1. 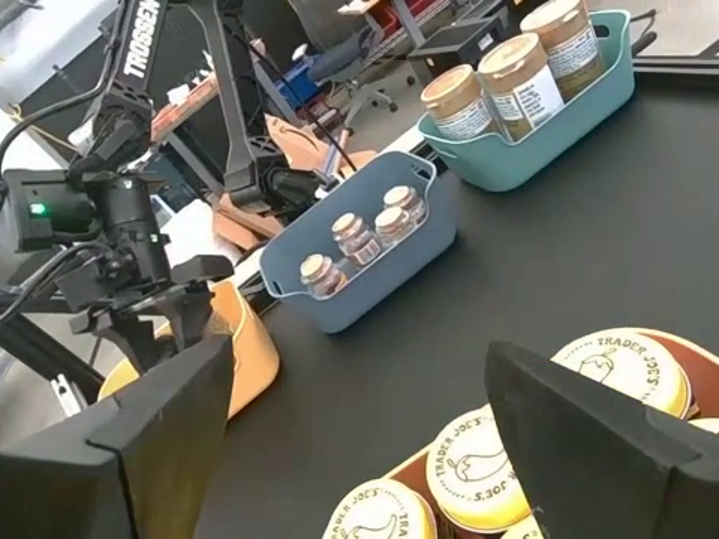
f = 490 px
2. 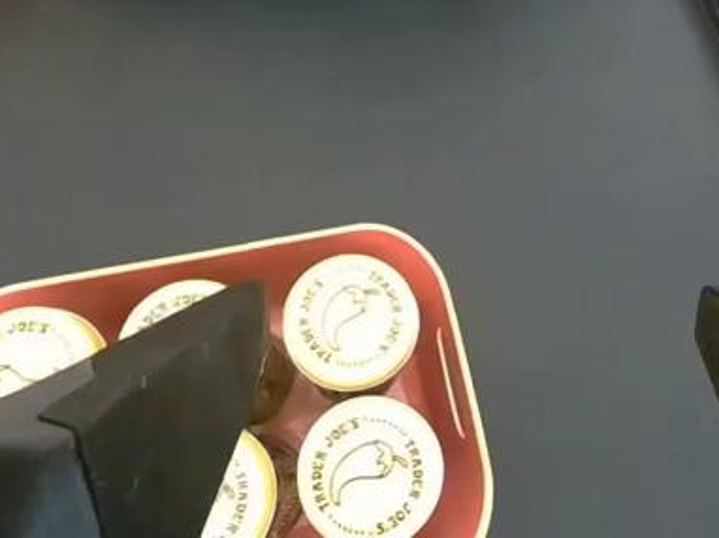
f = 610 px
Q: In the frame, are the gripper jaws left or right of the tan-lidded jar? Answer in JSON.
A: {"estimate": "right"}
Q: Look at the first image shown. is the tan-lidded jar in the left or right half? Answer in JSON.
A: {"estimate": "right"}
